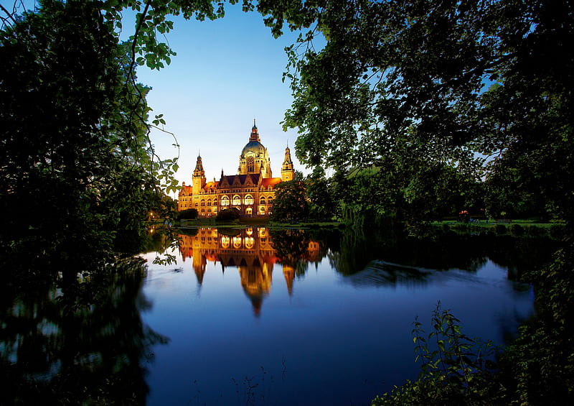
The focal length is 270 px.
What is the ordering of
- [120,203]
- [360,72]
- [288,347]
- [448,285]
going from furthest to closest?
[448,285]
[288,347]
[360,72]
[120,203]

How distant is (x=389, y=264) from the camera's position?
2197 centimetres

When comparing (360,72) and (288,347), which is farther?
(288,347)

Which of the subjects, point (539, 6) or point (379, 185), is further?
point (379, 185)

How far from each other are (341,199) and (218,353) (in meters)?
7.11

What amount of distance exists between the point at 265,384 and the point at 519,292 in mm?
14707

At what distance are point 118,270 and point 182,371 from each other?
47.7ft

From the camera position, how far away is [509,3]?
14.4 ft

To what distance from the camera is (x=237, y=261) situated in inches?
998

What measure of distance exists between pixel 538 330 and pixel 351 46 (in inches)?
248

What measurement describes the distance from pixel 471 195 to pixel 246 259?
22.3 meters

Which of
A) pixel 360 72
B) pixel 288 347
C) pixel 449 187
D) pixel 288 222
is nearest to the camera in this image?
pixel 360 72

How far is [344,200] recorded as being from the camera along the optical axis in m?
5.44

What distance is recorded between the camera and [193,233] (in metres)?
56.1

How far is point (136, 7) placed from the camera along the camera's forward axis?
329 centimetres

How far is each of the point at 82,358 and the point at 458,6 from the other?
12.2m

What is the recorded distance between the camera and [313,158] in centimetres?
534

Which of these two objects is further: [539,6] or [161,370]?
[161,370]

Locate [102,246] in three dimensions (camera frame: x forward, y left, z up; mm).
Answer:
(3148, 2173, -506)

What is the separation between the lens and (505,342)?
899 cm

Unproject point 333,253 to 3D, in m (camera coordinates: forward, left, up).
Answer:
(27.88, -4.89, -5.23)

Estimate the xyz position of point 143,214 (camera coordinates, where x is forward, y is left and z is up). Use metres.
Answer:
(3.84, 2.06, -0.16)

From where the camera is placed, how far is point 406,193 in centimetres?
578
